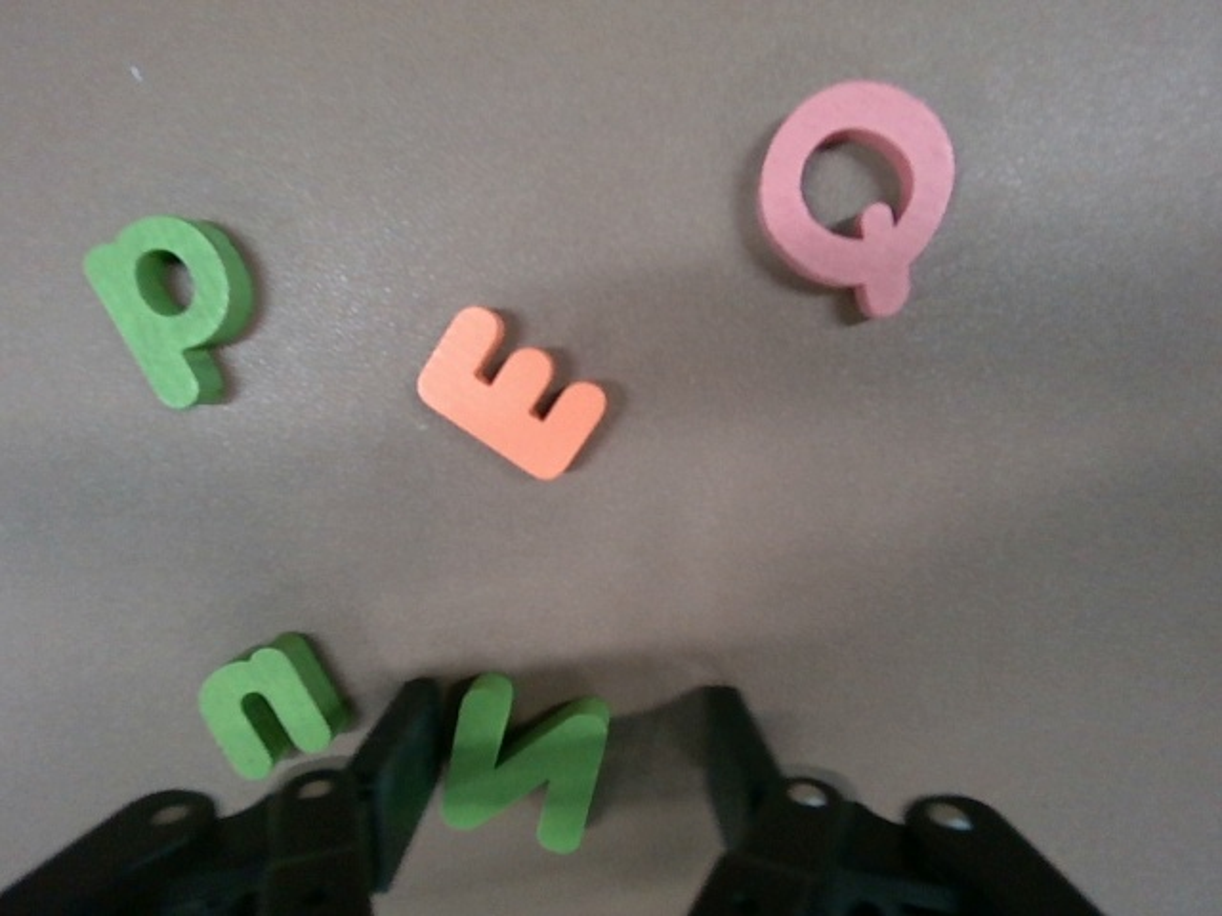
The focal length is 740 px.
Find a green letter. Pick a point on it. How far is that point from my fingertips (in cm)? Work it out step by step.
Where the fingertips would meet: at (570, 745), depth ~ 16.4 cm
Green letter: at (167, 334), depth ~ 13.5 cm
Ahead = object depth - fingertip depth = 13.5 - 16.4 = -2.9 cm
Right of the fingertips ~ -7.2 cm
Down from the fingertips ~ -8.6 cm
Total distance = sqrt(ahead**2 + right**2 + down**2) = sqrt((-2.9)**2 + (-7.2)**2 + (-8.6)**2) = 11.6 cm
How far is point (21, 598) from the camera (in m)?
0.155
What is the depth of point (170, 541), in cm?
15.1
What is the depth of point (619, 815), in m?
0.158
